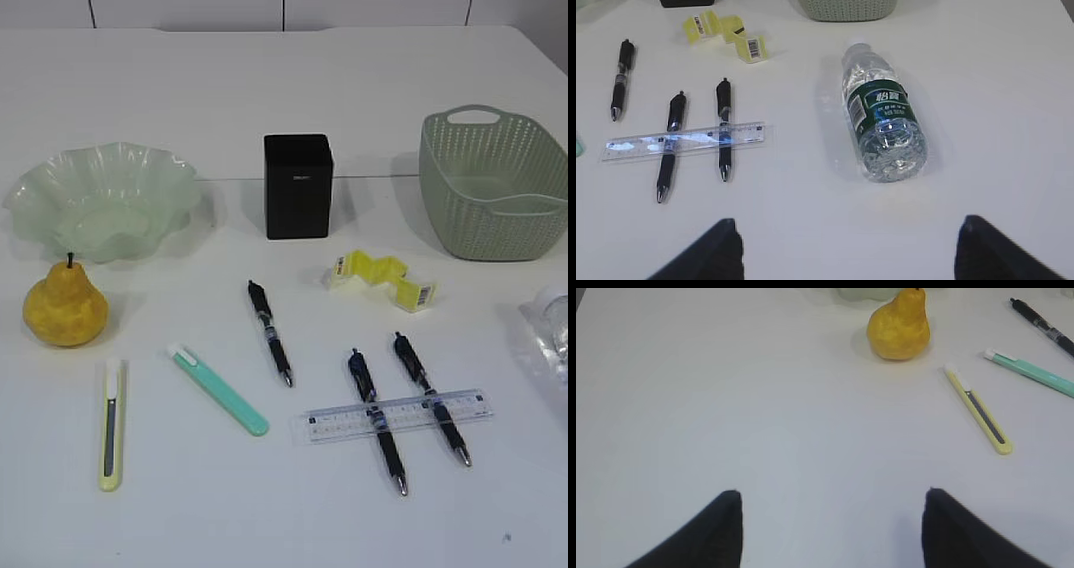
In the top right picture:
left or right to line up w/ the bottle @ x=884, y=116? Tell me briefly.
To center on the bottle @ x=884, y=116, the arm must translate right.
